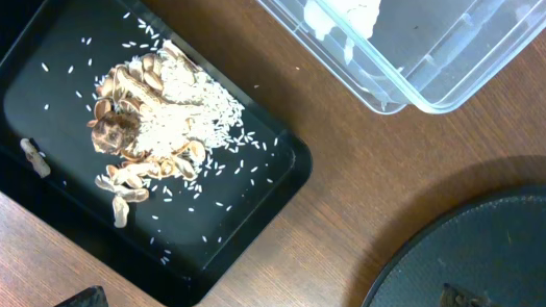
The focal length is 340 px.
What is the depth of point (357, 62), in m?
0.30
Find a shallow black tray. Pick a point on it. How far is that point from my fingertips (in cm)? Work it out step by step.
Where the fingertips would meet: at (273, 302), depth: about 9.5 cm
Shallow black tray: at (21, 31), depth: about 28.1 cm
Ahead = object depth - fingertip depth = 28.1 - 9.5 = 18.6 cm
Right of the fingertips: about -21.4 cm
Down from the fingertips: about -16.1 cm
Total distance = sqrt(ahead^2 + right^2 + down^2) = sqrt(18.6^2 + (-21.4)^2 + (-16.1)^2) = 32.6 cm
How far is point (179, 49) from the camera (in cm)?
28.8
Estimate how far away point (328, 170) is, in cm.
32.7
